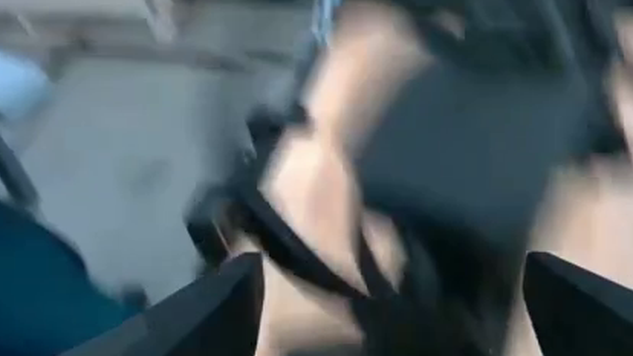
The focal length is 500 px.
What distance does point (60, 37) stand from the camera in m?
2.524

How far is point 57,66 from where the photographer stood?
2.312m

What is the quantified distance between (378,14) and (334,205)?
0.344 meters

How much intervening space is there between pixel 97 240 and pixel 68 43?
1.366 meters

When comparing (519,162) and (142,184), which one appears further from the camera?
(142,184)

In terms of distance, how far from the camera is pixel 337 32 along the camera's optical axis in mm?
640

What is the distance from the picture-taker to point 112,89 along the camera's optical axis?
2.125 m

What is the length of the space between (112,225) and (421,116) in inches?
62.27

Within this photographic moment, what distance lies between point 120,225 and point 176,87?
2.377ft

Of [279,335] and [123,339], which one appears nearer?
[123,339]

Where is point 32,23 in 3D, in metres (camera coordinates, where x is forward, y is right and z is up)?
(2.506, -1.390, 0.759)

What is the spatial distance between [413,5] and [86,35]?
2.279m

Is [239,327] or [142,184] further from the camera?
[142,184]

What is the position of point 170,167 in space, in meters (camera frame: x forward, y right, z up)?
(1.730, -0.499, 0.036)

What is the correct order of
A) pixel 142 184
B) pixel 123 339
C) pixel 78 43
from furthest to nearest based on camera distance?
pixel 78 43 > pixel 142 184 > pixel 123 339

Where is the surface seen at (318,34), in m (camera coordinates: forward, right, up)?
(0.630, 0.004, 0.182)

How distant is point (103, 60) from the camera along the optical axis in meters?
2.305

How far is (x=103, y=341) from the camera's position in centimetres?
6.7

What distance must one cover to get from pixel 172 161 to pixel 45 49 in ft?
3.917

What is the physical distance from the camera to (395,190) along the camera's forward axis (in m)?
0.137

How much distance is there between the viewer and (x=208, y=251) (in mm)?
379

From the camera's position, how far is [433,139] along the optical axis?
0.458ft

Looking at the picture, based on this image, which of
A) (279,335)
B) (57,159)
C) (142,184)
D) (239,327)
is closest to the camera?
(239,327)
